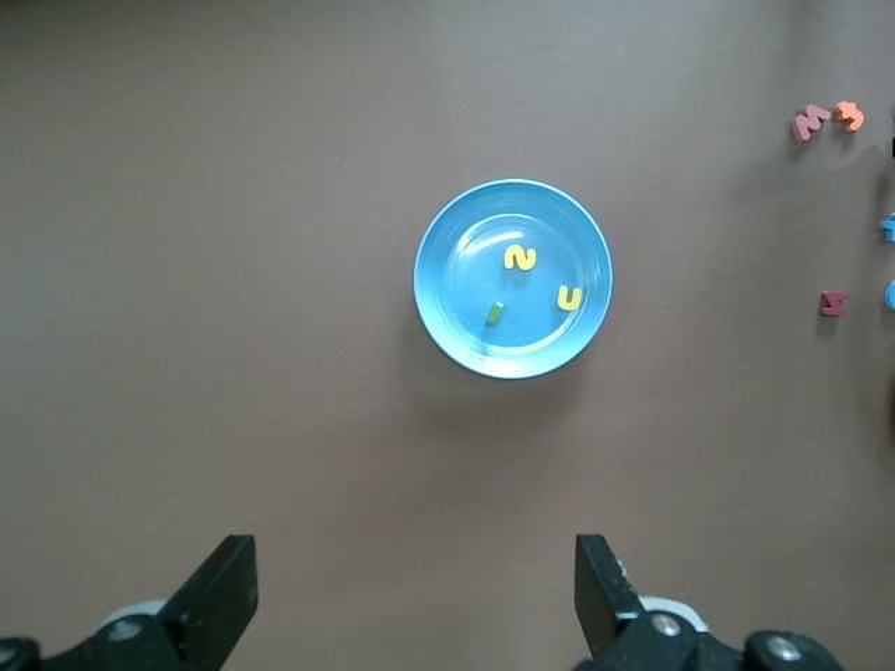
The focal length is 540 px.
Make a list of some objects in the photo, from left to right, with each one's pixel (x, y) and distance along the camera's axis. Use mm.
1. blue plate: [513, 278]; 557 mm
2. yellow letter: [513, 255]; 551 mm
3. yellow letter: [564, 302]; 556 mm

